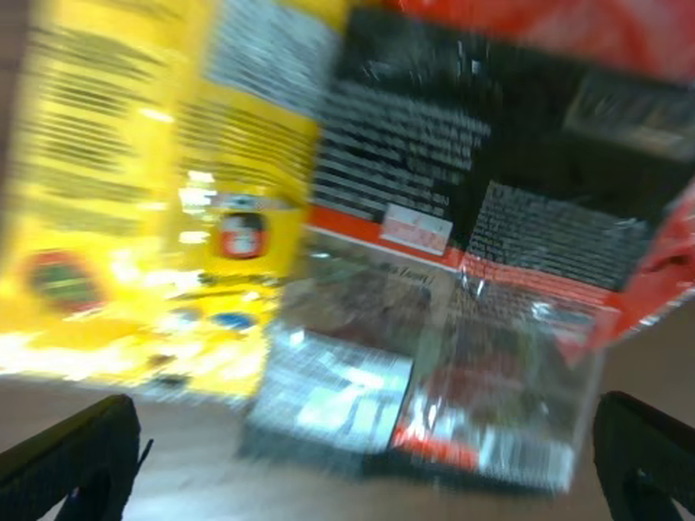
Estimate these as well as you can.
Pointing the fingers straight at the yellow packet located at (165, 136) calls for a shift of six centimetres to the left and five centimetres up.
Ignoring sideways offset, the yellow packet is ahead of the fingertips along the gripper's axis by seven centimetres.
